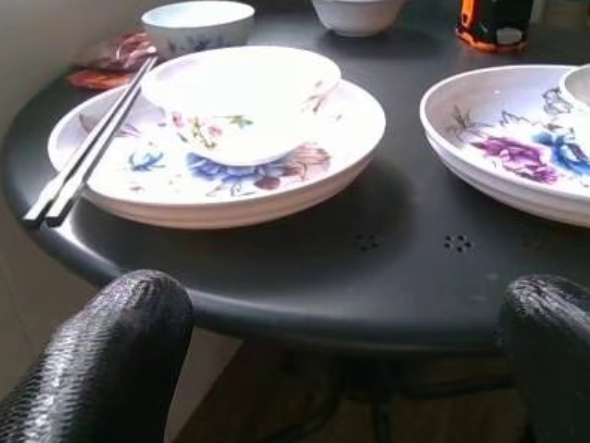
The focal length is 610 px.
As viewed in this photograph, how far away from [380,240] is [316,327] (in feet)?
0.254

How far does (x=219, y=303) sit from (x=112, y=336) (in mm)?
227

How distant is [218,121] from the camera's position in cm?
36.4

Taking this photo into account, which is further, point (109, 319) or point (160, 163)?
point (160, 163)

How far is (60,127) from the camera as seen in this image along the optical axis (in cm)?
40.9

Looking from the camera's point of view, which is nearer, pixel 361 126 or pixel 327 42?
pixel 361 126

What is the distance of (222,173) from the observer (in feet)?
1.329

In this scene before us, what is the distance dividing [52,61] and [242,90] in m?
0.276

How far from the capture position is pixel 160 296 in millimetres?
90

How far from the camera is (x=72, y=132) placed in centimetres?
41.6

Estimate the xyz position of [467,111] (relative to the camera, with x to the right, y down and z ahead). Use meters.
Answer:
(0.130, -0.083, 0.459)

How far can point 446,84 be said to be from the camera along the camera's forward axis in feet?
1.476

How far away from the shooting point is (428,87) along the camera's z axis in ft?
1.838

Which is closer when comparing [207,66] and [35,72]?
[207,66]

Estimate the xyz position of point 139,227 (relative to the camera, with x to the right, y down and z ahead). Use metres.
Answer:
(-0.092, 0.004, 0.364)

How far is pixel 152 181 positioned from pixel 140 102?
8.2 cm

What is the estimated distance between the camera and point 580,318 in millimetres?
80

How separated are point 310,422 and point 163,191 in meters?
0.474

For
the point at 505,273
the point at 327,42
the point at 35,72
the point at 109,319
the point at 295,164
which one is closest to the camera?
the point at 109,319

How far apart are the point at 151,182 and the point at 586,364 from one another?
0.352m

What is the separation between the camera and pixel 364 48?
2.233 feet

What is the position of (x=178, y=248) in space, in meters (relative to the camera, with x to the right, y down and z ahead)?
(-0.066, 0.015, 0.344)

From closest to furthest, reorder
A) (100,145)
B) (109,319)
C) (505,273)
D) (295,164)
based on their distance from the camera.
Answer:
(109,319) < (505,273) < (100,145) < (295,164)
